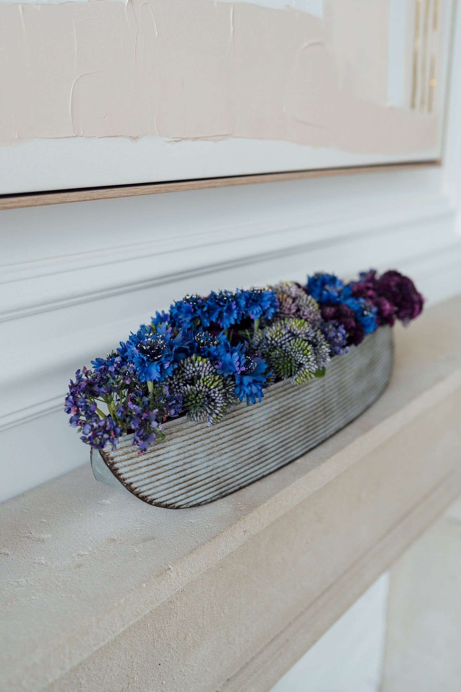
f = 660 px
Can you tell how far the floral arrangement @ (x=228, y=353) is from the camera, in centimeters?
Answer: 54.8
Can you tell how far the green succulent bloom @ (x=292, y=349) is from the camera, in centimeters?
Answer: 59.5
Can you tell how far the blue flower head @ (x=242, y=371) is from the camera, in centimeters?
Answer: 54.8
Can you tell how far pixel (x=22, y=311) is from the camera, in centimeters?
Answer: 59.1
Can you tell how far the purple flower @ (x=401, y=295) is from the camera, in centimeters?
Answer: 77.0
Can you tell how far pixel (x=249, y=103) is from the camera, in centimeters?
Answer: 67.0
